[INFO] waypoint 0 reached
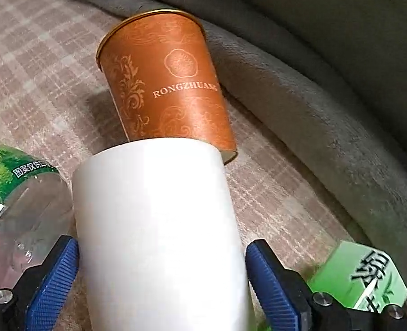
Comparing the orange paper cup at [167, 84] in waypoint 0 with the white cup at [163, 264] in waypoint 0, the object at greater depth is the orange paper cup.
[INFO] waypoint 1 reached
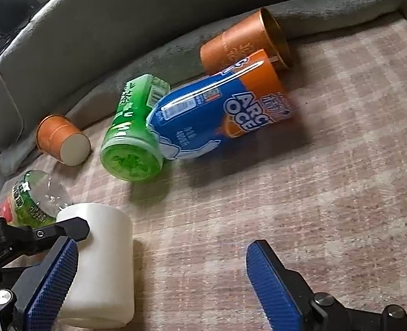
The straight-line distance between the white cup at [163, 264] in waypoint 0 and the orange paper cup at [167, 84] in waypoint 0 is 81 mm.
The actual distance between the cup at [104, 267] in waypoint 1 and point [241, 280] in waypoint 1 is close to 99 mm.
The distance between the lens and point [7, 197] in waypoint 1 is 282 mm.
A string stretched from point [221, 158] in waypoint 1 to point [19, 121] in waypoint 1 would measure 465 mm.
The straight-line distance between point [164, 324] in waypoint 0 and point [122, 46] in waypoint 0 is 128 mm.
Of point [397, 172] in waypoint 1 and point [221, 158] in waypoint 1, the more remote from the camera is point [221, 158] in waypoint 1.
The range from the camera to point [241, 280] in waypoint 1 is 185 mm.
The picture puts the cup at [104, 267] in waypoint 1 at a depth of 184 mm.
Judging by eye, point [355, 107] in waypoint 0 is 155 mm from the camera.
